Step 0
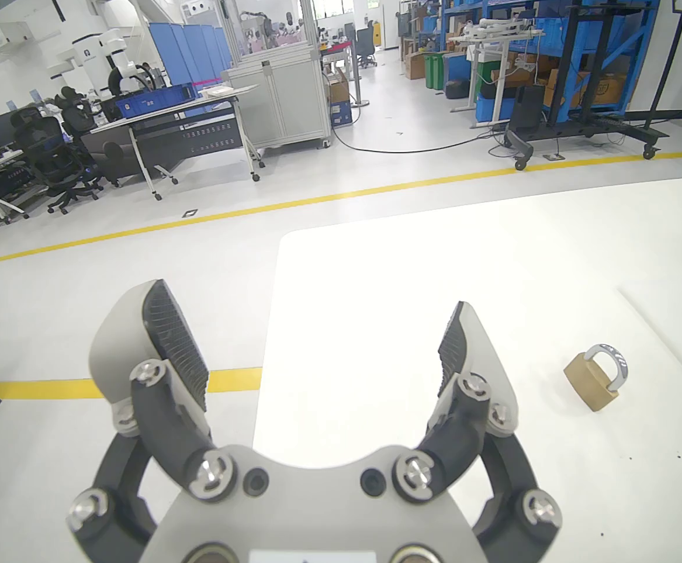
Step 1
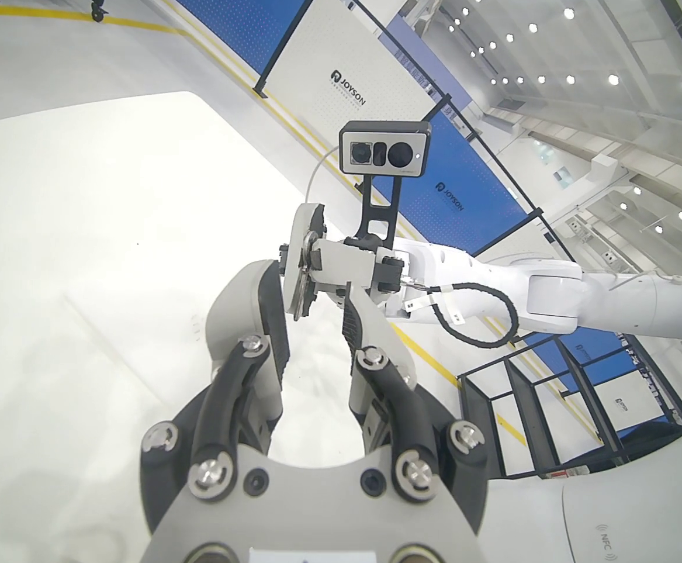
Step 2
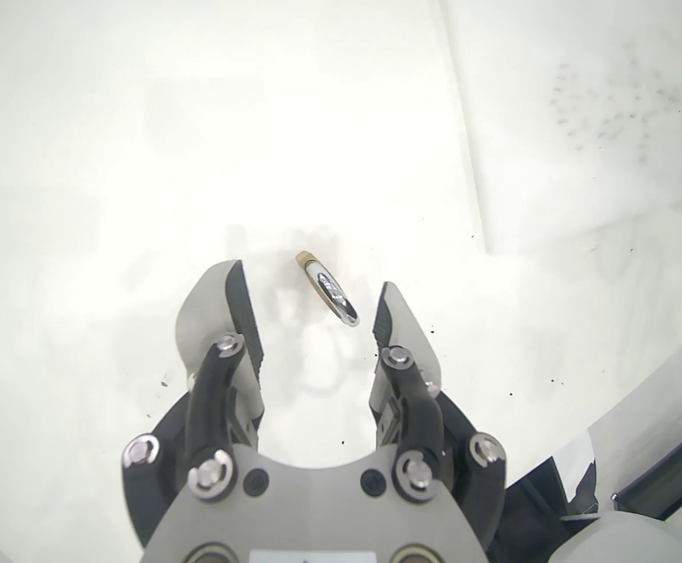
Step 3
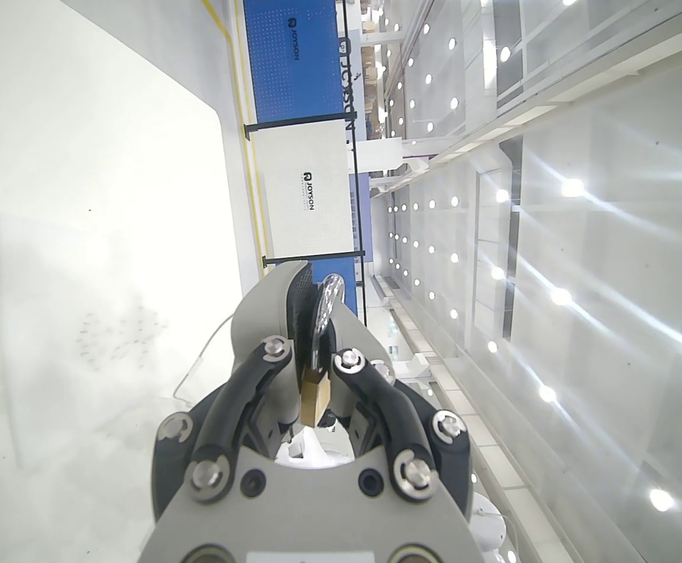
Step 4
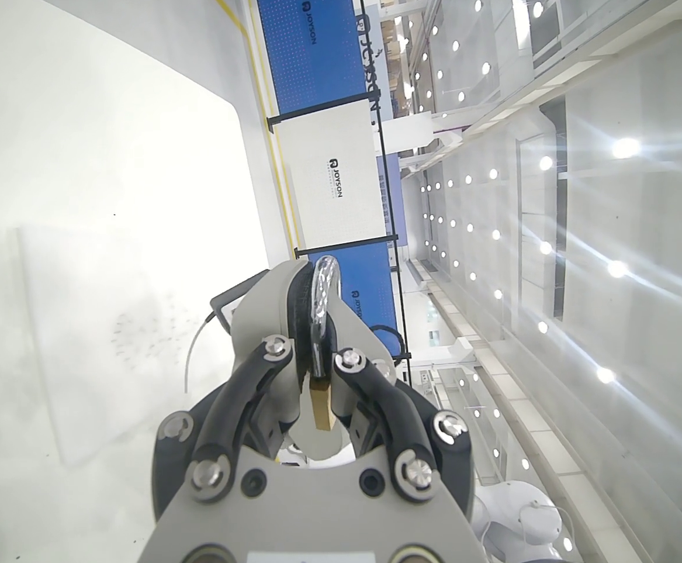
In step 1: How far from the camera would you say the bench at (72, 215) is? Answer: Close to 10.4 inches.
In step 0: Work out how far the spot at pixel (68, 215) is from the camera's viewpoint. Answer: 113.2 inches from the camera.
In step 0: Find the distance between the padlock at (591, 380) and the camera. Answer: Its depth is about 10.0 inches.
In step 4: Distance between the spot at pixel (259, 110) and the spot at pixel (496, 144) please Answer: My estimate is 263.4 inches.
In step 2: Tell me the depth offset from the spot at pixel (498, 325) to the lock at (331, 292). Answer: Just about -2.5 inches.
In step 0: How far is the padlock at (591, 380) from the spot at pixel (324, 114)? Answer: ~127.0 inches
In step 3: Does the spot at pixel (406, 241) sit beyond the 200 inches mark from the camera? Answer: yes
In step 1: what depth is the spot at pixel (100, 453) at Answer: Somewhere near 7.4 inches.
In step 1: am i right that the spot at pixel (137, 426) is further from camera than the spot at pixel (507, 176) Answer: no
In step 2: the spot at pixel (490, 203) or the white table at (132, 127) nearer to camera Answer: The white table at (132, 127) sits closer.
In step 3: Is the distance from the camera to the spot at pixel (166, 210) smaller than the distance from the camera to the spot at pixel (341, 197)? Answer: yes
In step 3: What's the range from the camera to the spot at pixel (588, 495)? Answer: That's 189.8 inches.
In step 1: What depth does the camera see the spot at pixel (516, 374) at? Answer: It's about 77.4 inches away.
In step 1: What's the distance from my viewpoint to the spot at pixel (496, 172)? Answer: It's roughly 110.4 inches from the lens.
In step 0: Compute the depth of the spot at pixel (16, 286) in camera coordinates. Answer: 76.3 inches from the camera.
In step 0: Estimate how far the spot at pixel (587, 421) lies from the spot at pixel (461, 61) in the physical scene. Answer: About 198.6 inches apart.
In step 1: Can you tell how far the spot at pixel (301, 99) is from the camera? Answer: Somewhere near 108.2 inches.
